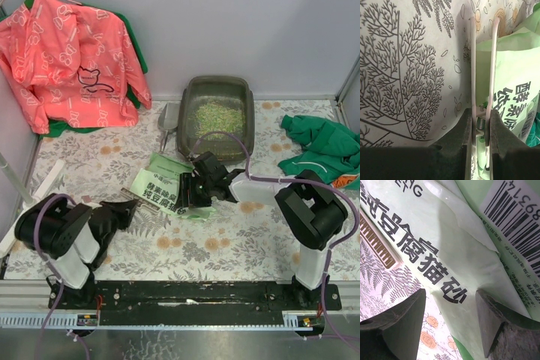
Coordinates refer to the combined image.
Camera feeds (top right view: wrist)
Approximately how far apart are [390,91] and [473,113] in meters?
0.07

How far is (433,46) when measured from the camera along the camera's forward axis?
0.10 m

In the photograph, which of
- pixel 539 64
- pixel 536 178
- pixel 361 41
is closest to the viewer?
pixel 536 178

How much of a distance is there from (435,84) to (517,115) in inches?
5.77

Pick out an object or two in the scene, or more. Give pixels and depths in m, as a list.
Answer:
- clip (493, 62): 0.130 m

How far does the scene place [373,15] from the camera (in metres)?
0.07

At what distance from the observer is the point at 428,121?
116 millimetres

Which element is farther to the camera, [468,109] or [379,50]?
[468,109]

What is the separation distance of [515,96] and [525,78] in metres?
0.02

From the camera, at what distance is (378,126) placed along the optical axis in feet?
0.28

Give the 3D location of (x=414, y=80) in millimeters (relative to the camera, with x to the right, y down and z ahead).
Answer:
(-17, -5, 98)

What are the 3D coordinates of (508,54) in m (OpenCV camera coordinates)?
(0.050, -0.031, 0.150)

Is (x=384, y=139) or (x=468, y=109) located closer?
(x=384, y=139)

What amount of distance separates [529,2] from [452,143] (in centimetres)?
26.7

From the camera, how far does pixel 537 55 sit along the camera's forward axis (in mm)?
165

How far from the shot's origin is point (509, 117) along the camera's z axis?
214 millimetres

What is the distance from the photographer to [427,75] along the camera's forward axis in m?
0.11

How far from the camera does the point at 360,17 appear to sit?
6.9cm
